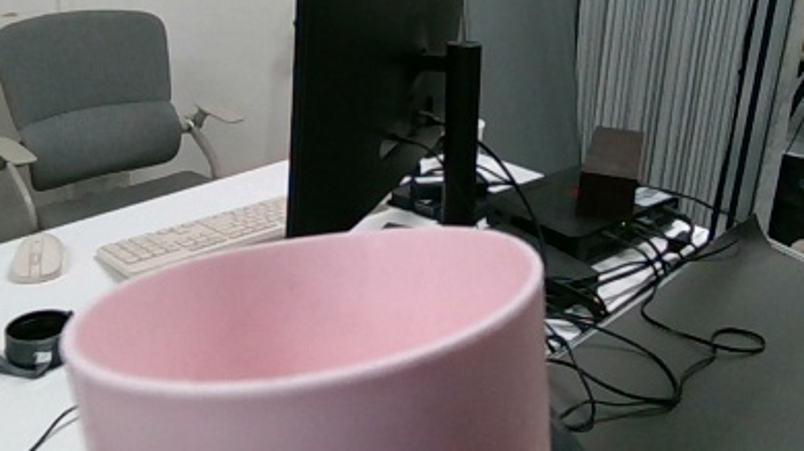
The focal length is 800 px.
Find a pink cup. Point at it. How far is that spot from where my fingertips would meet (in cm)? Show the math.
Where the fingertips would meet: pixel (356, 448), depth ~ 16.4 cm
Pink cup: pixel (320, 435), depth ~ 8.8 cm
Forward = object depth - fingertip depth = 8.8 - 16.4 = -7.6 cm
Right of the fingertips ~ 0.1 cm
Down from the fingertips ~ -3.0 cm
Straight-line distance = sqrt(forward**2 + right**2 + down**2) = sqrt((-7.6)**2 + 0.1**2 + (-3.0)**2) = 8.2 cm
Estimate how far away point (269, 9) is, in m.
2.677
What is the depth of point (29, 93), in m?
1.983
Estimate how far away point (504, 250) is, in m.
0.131
